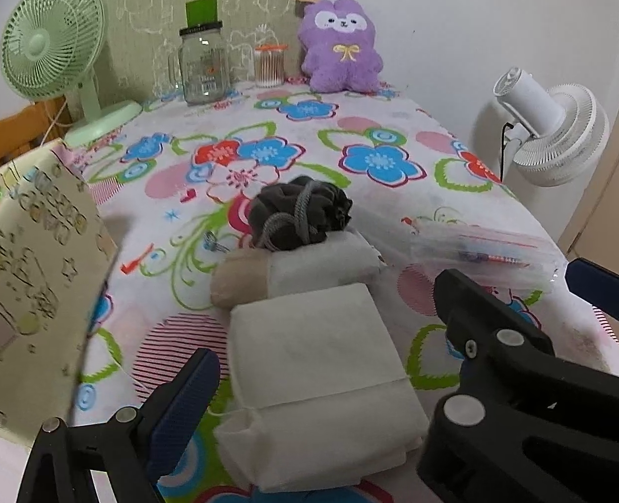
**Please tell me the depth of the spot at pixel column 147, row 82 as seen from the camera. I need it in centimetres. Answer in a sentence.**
Its depth is about 51.3 cm.

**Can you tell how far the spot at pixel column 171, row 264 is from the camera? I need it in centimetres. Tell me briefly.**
Maybe 19.0 cm.

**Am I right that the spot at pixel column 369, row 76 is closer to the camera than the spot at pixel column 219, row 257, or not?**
No

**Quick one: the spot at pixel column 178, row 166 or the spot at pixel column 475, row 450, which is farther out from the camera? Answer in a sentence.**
The spot at pixel column 178, row 166 lies farther out.

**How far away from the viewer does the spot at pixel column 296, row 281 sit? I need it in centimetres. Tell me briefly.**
Maybe 15.7 cm.

